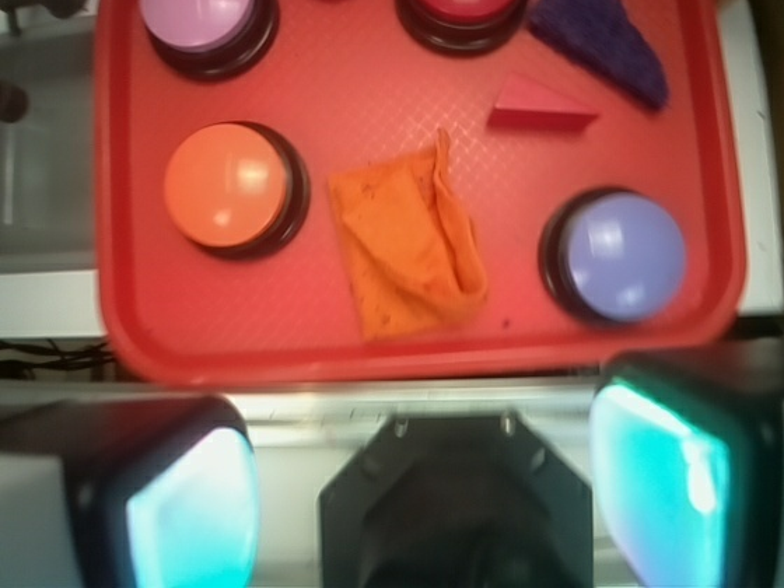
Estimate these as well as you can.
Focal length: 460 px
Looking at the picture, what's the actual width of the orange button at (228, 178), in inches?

2.8 in.

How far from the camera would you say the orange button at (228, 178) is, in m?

0.259 m.

